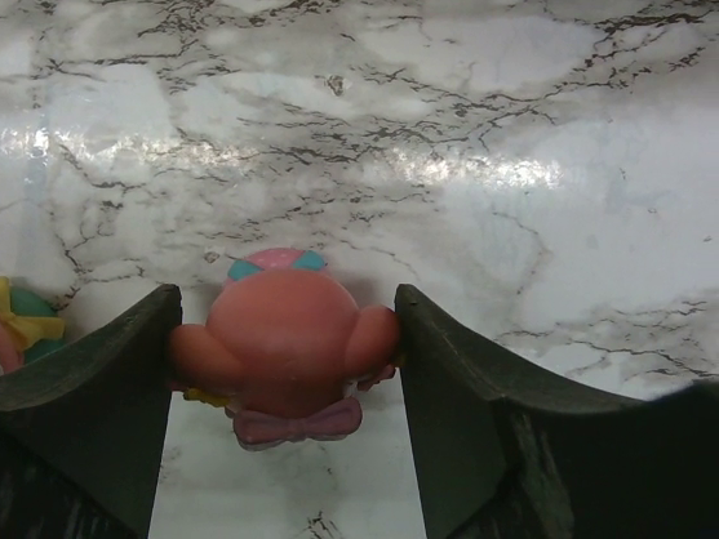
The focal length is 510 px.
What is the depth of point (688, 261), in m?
0.167
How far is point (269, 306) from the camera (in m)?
0.126
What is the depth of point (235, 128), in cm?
16.7
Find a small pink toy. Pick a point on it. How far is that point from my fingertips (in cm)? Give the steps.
Where the fingertips would meet: at (288, 299), depth ~ 14.9 cm
Small pink toy: at (284, 352), depth ~ 12.0 cm
Ahead = object depth - fingertip depth = 12.0 - 14.9 = -2.9 cm
Right of the fingertips ~ 0.0 cm
Down from the fingertips ~ 0.9 cm
Total distance = sqrt(ahead**2 + right**2 + down**2) = sqrt((-2.9)**2 + 0.0**2 + 0.9**2) = 3.0 cm
